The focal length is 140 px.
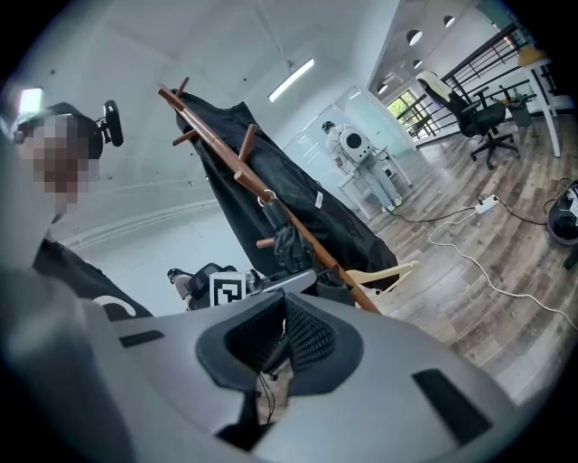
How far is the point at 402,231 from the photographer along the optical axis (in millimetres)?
1317

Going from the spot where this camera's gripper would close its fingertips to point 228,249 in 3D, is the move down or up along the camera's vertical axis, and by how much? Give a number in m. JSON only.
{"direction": "down", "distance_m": 0.527}

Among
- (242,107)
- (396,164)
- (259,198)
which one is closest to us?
(259,198)

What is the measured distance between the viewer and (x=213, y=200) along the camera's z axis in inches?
148.32

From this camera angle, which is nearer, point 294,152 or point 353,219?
point 353,219

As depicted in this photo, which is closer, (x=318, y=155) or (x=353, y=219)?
(x=353, y=219)

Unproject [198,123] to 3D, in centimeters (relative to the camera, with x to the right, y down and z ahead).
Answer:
(-24.3, -28.3, 27.6)

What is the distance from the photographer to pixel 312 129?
3176 mm

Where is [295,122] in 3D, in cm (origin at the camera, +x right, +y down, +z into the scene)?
(21.6, -288.3, 319.0)

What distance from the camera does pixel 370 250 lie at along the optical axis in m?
0.323

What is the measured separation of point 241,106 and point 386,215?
2.231 metres

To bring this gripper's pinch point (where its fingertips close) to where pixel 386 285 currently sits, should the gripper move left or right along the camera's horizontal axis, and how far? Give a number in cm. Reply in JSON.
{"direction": "right", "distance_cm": 32.1}

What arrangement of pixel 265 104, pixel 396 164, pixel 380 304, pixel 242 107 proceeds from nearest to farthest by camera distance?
pixel 242 107 → pixel 380 304 → pixel 396 164 → pixel 265 104

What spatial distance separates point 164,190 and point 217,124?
3.458 meters

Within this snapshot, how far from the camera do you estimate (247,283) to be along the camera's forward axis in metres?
0.215

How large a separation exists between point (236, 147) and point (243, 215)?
18.5 centimetres

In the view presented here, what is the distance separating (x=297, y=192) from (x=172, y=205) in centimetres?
364.1

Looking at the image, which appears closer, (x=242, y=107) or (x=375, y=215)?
(x=242, y=107)

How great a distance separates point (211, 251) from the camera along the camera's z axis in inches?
125.33

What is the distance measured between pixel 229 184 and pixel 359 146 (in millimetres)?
1828

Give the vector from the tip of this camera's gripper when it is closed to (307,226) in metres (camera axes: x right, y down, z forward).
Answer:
(0.051, -0.056, 0.197)

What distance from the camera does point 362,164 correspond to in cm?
170.2

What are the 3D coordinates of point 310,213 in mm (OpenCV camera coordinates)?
(49, -31, 295)

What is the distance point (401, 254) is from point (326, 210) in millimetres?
1334

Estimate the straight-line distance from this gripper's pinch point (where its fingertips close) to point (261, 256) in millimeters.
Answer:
320

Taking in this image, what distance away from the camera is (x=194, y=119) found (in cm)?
27.4

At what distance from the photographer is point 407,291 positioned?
30.27 inches
